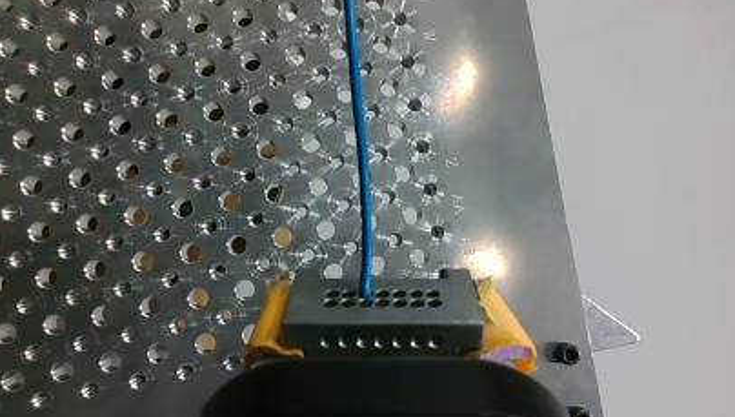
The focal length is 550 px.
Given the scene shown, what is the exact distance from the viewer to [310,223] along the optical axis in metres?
0.247

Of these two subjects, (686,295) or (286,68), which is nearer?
(286,68)

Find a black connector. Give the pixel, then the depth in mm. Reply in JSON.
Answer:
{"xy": [384, 317], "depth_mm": 108}

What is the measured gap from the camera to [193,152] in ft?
0.800

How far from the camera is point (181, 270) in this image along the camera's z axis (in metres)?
0.240

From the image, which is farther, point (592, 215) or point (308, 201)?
point (592, 215)

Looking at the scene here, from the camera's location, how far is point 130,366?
0.235 metres

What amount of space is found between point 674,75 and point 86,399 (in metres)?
0.323

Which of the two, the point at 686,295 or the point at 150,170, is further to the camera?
the point at 686,295

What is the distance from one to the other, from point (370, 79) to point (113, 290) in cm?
14.6

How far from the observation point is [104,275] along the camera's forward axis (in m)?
0.237

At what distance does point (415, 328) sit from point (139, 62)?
0.645ft

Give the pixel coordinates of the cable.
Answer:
[359, 146]

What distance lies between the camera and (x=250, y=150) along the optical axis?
24.6 centimetres

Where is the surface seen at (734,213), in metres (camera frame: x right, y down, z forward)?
(0.194, 0.003, 0.290)

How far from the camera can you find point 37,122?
0.238m

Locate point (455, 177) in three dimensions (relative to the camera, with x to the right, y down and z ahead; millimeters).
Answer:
(41, -14, 255)

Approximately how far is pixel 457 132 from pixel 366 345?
0.548 feet

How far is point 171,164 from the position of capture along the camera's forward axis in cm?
24.3
